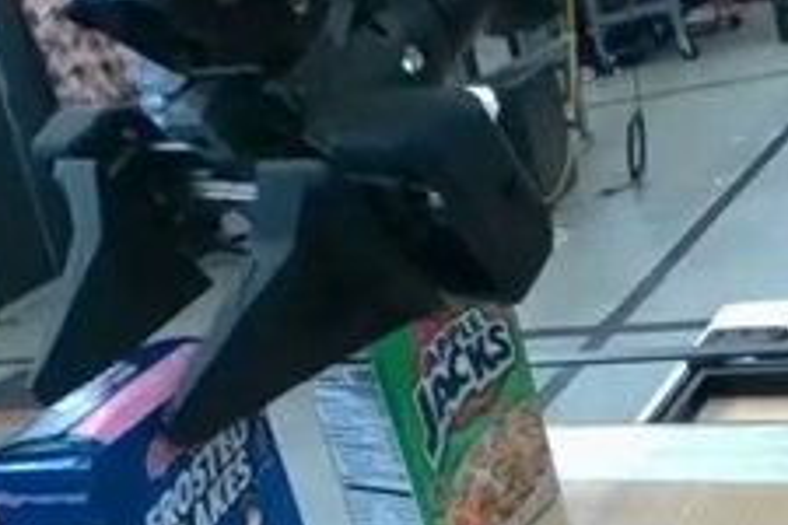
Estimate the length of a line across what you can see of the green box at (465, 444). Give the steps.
Actual size ≈ 7.8 cm
Edges: (342, 482), (540, 421)
Size in pixels = √((540 − 342)² + (482 − 421)²) = 207 px
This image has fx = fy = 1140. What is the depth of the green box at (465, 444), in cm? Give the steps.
Distance from the camera = focal length × actual size ÷ size in pixels = 1140 × 7.8 ÷ 207 = 43.0 cm
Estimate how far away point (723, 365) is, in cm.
83.3
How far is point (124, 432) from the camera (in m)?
0.282
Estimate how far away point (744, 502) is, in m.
0.405
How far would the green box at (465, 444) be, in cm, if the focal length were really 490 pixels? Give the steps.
Distance from the camera = focal length × actual size ÷ size in pixels = 490 × 7.8 ÷ 207 = 18.5 cm
